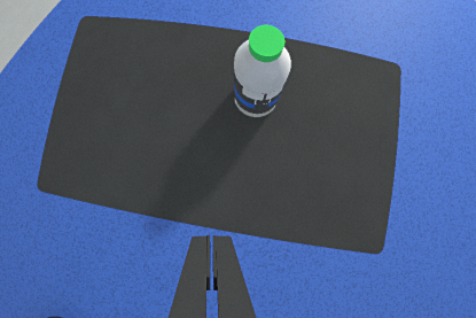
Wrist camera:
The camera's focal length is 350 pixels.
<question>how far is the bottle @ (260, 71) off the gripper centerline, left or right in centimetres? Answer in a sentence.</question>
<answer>With respect to the gripper tips, the lateral displacement of the bottle @ (260, 71) is 4.5 cm to the right.</answer>
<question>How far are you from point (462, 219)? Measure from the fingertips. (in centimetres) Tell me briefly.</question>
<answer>Straight-line range from the fingertips to point (462, 219): 42.4 cm.</answer>
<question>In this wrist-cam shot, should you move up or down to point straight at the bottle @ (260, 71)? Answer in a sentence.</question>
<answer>In the camera picture, the vertical way to aim at the bottle @ (260, 71) is up.</answer>
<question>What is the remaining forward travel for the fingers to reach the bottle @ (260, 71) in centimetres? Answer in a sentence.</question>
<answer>Ignoring sideways offset, the bottle @ (260, 71) is ahead of the fingertips along the gripper's axis by 18.1 cm.</answer>
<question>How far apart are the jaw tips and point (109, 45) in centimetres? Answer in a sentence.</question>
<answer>Point (109, 45) lies roughly 38.5 cm from the fingertips.</answer>
